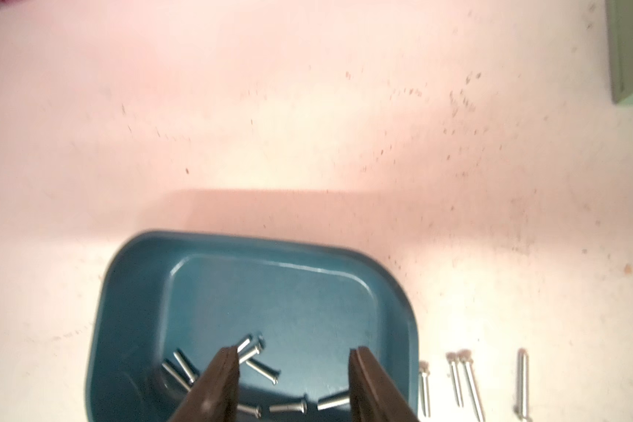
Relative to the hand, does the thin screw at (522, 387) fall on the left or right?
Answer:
That's right.
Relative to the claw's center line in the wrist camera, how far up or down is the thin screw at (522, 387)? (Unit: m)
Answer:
Target offset 0.10 meters down.
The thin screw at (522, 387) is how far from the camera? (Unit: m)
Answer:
Estimated at 0.19 meters.
